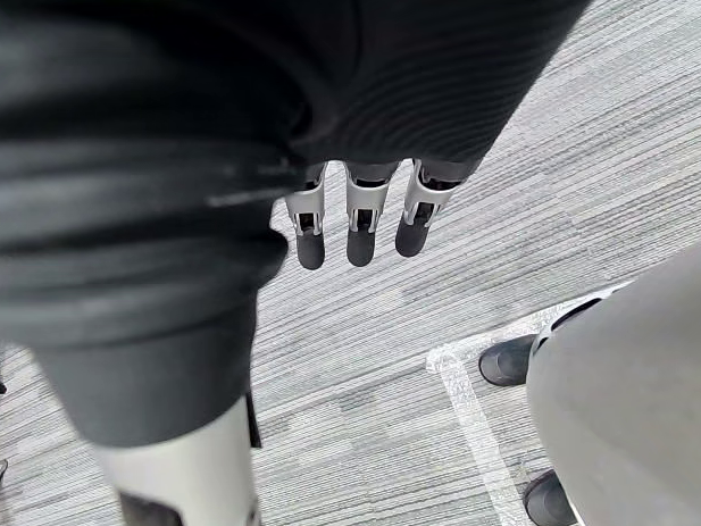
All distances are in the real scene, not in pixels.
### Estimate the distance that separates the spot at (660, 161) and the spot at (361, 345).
about 52.0 cm

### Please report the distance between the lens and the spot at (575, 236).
about 52.3 cm

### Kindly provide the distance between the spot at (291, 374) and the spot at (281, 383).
about 2.8 cm

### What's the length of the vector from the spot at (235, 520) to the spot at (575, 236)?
about 58.6 cm

